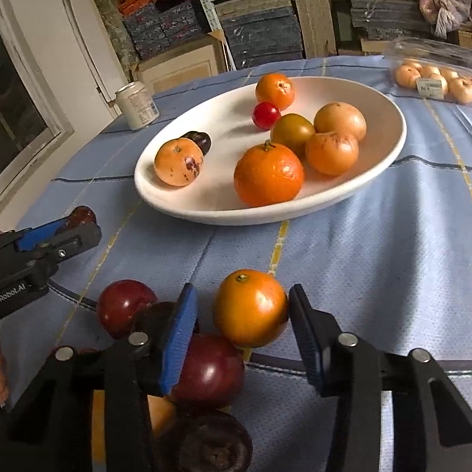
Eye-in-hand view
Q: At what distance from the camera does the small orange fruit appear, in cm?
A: 9.9 cm
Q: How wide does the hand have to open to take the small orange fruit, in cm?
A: 3.4 cm
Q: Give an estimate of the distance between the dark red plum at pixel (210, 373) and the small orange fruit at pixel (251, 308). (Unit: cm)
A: 3.3 cm
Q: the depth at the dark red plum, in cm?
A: 9.1 cm
